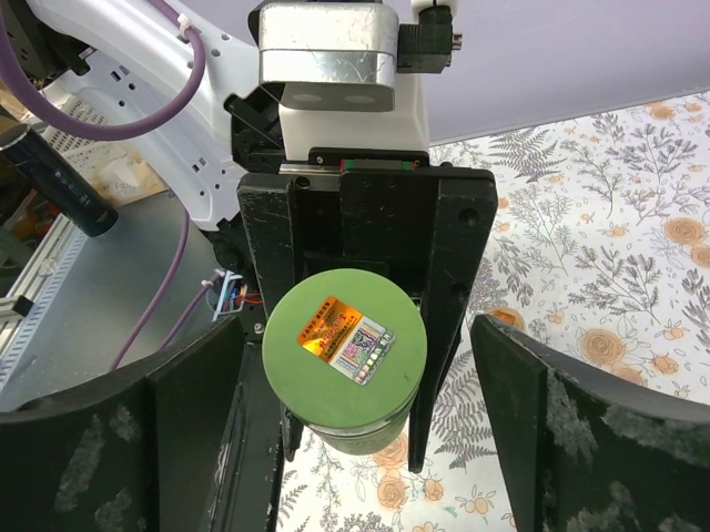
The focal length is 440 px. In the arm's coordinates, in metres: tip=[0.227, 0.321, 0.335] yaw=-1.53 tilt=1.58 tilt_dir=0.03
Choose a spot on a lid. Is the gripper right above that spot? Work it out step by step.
Lid: pixel (314, 390)
Going straight down, the gripper lands at: (446, 519)
Offset right in the picture: about -0.008 m
Offset up in the picture: about -0.028 m (measured parallel to the ground, though from here the point appears above the landing spot)
Picture right, in the arm's axes = (cos(yaw), sin(yaw)) = (cos(-1.53), sin(-1.53)) = (0.041, -0.999)
Picture up, in the arm's axes = (-sin(yaw), cos(yaw)) = (0.999, 0.041)
Move = offset right * picture right + offset up * picture up = -0.008 * (0.041, -0.999) + (-0.028) * (0.999, 0.041) = (-0.028, 0.007) m
Goal = tip + move = (0.227, 0.321) + (-0.028, 0.007) = (0.199, 0.328) m
Length of the move = sqrt((-0.028)^2 + 0.007^2) = 0.029 m
Lined up (within 0.02 m)? 0.029 >= 0.02, so no
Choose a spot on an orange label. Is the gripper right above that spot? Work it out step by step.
Orange label: pixel (334, 320)
Going straight down, the gripper lands at: (446, 519)
Offset right in the picture: about -0.001 m
Offset up in the picture: about -0.008 m (measured parallel to the ground, though from here the point appears above the landing spot)
Picture right, in the arm's axes = (cos(yaw), sin(yaw)) = (cos(-1.53), sin(-1.53)) = (0.041, -0.999)
Picture up, in the arm's axes = (-sin(yaw), cos(yaw)) = (0.999, 0.041)
Move = offset right * picture right + offset up * picture up = -0.001 * (0.041, -0.999) + (-0.008) * (0.999, 0.041) = (-0.008, 0.001) m
Goal = tip + move = (0.227, 0.321) + (-0.008, 0.001) = (0.219, 0.322) m
Length of the move = sqrt((-0.008)^2 + 0.001^2) = 0.008 m
Lined up (within 0.02 m)? 0.008 < 0.02, so yes
